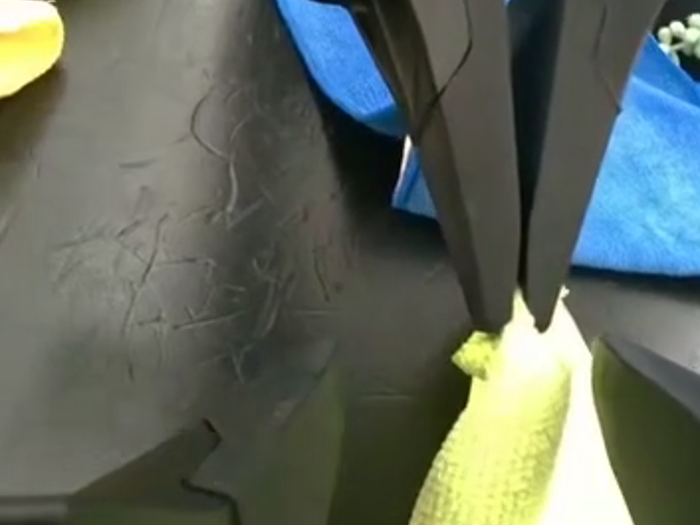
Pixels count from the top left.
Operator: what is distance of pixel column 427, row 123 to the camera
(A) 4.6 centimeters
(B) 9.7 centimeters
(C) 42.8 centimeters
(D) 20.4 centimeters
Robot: B
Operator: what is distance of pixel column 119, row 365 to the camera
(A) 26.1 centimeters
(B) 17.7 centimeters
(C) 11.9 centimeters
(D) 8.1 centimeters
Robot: B
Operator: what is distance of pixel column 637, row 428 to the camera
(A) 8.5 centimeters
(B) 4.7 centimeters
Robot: A
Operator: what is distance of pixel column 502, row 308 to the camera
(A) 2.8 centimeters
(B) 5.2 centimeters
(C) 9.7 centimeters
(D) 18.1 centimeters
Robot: C
